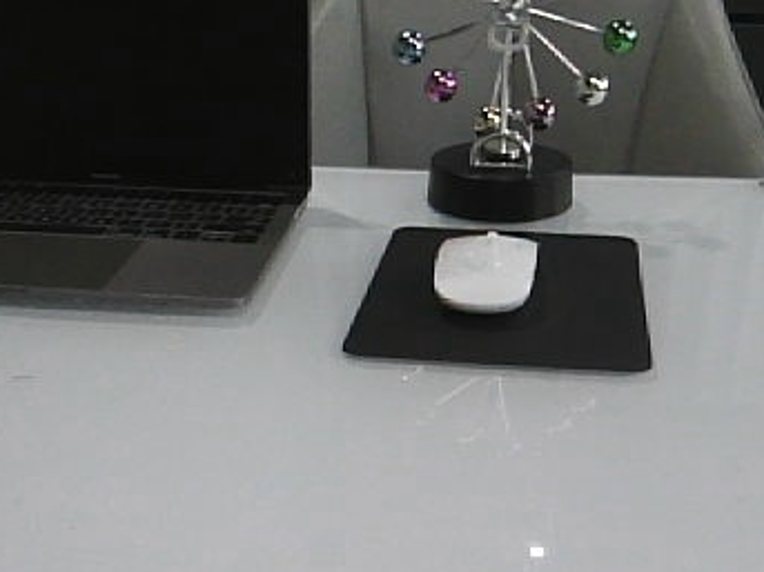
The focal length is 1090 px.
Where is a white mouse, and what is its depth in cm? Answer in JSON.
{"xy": [484, 270], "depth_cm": 63.1}
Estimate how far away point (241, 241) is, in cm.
70.8
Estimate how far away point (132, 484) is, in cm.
46.9
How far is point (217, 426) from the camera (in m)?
0.514
